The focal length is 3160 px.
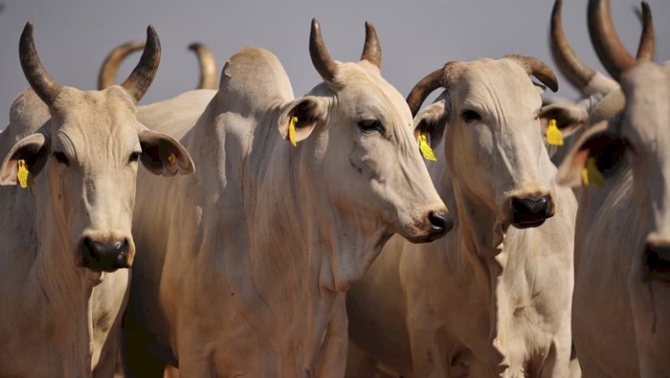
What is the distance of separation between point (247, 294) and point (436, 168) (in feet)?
9.34

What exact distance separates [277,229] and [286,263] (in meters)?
0.21

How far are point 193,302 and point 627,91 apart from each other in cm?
425

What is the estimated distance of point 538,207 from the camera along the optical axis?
17.8 meters

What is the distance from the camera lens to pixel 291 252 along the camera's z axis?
18.9 meters

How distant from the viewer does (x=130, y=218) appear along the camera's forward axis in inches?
696

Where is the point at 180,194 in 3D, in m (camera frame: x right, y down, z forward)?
(-0.97, 0.03, 19.80)

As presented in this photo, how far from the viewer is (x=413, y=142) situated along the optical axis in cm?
1797

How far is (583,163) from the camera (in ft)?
51.6

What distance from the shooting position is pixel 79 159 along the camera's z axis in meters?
17.5

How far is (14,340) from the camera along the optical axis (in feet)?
60.7

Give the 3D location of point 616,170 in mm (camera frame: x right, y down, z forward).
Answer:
(1450, -97, 16266)

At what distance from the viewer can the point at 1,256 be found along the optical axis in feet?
62.2

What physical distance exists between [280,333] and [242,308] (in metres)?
0.27

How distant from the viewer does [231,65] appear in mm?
20047

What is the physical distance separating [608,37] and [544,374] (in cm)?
455

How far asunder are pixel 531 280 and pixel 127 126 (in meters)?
3.26

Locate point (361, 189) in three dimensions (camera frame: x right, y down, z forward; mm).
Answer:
(149, 5, 17891)
